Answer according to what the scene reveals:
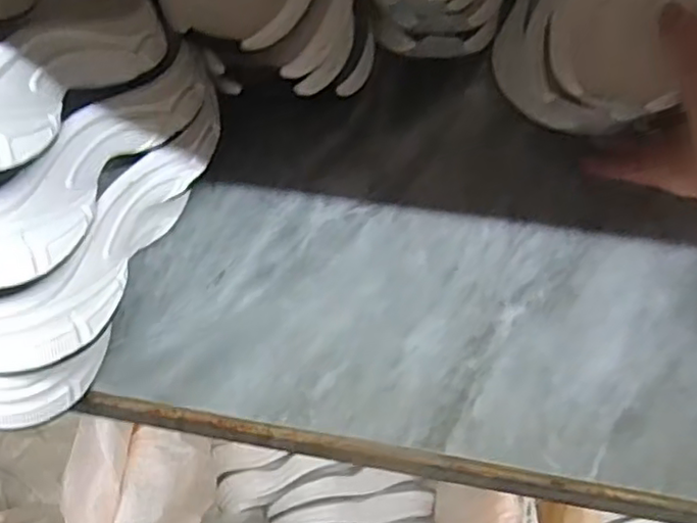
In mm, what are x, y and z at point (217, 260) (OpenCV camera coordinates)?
(-94, -1, 472)

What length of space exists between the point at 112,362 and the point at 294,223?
17.1 centimetres

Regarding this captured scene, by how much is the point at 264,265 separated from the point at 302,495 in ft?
2.380

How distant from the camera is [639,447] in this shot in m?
0.442

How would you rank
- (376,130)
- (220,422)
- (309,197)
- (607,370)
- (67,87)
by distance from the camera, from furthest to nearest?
(376,130) > (309,197) > (607,370) > (220,422) > (67,87)

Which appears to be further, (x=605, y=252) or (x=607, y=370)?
(x=605, y=252)

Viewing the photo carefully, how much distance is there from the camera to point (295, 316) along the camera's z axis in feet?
1.510

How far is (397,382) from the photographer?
1.447 feet

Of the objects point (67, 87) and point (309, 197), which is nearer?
point (67, 87)

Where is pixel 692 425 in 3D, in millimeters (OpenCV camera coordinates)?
(201, 102, 457)

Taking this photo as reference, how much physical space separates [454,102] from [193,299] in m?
0.280

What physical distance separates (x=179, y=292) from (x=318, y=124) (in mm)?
201

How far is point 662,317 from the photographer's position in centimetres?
49.7

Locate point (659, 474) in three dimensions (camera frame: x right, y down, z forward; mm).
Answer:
(177, 127, 436)

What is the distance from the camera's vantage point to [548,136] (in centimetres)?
57.2

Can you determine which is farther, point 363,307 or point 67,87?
point 363,307

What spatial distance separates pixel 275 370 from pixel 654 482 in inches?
9.06

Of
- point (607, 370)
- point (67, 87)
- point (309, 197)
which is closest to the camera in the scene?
point (67, 87)

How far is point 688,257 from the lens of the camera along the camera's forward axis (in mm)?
529

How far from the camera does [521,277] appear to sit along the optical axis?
1.642 feet

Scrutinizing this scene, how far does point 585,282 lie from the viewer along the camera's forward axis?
507 millimetres

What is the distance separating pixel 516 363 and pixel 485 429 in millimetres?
53

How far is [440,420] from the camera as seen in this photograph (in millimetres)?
429
